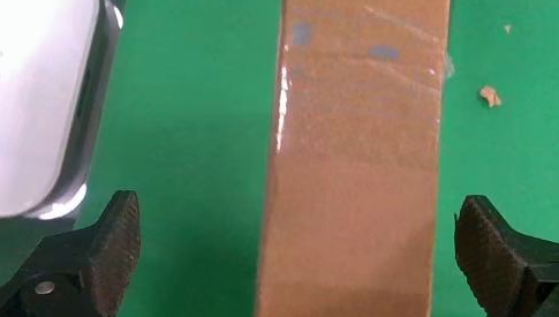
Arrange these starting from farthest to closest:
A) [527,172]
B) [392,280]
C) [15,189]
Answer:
[15,189] → [527,172] → [392,280]

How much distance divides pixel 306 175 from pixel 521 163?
30.9 centimetres

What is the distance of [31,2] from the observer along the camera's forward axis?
2.521ft

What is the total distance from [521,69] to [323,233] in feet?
1.091

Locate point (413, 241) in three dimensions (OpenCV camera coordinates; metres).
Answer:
(0.037, 0.023, 0.141)

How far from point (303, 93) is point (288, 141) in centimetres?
1.4

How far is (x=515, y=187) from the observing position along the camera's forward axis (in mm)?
392

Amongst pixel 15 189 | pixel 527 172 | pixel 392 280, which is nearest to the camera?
pixel 392 280

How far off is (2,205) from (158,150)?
0.445 m

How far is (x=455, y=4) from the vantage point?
0.417 m

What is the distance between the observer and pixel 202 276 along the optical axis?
39.5cm

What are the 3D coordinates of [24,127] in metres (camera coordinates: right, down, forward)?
(-0.380, -0.046, 0.742)

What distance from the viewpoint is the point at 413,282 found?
13.9 cm

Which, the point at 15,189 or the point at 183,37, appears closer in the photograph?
the point at 183,37

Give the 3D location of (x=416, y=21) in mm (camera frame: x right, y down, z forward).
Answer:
(40, -40, 148)

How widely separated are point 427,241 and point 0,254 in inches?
41.61

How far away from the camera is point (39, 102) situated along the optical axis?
0.748 meters

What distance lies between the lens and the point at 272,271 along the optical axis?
14.2 cm

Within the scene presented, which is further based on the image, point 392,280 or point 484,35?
point 484,35

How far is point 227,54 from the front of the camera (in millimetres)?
422

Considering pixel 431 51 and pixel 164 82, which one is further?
pixel 164 82

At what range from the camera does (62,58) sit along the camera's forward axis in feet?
2.480

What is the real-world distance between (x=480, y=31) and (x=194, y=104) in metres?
0.240
